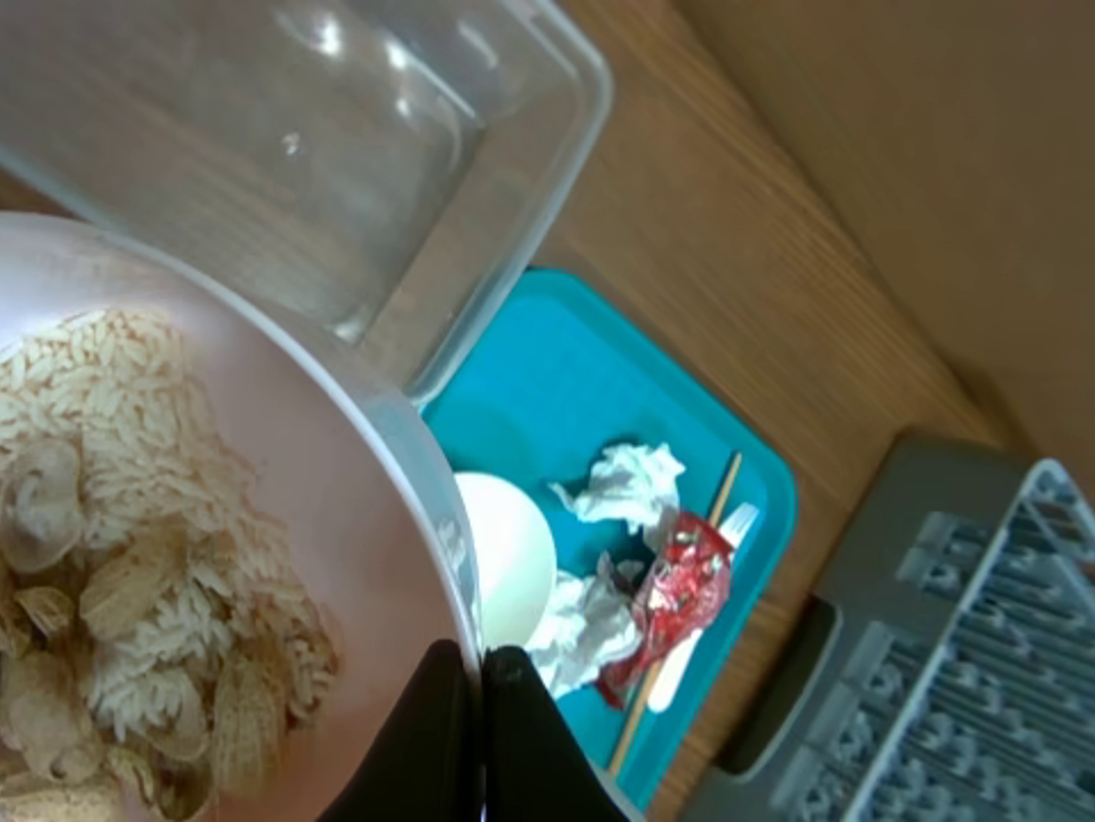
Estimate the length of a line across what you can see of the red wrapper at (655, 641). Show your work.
Real size ≈ 12.2 cm
Edge pixels: (619, 709), (715, 533)
Apparent size = √((715 - 619)² + (709 - 533)²) = 200 px
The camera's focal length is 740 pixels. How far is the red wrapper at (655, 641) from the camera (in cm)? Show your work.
Depth = focal length × real size / apparent size = 740 × 12.2 / 200 = 45.1 cm
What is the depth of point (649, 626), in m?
0.445
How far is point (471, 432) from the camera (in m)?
0.431
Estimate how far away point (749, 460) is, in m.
0.523
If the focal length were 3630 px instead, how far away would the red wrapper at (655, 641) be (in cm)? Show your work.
Depth = focal length × real size / apparent size = 3630 × 12.2 / 200 = 221.4 cm
